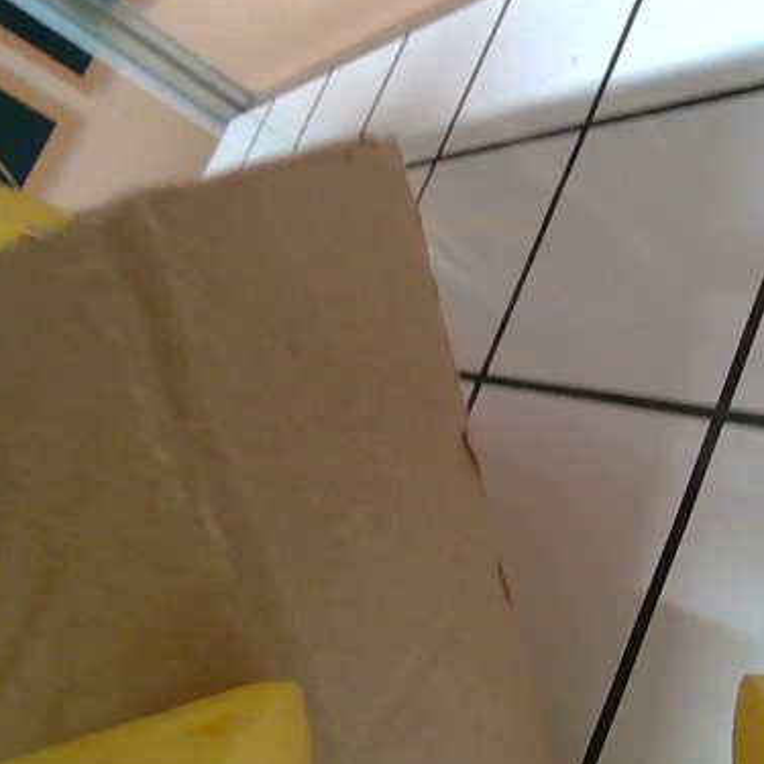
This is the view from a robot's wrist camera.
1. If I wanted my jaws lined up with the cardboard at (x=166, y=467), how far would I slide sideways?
0.037 meters to the left.
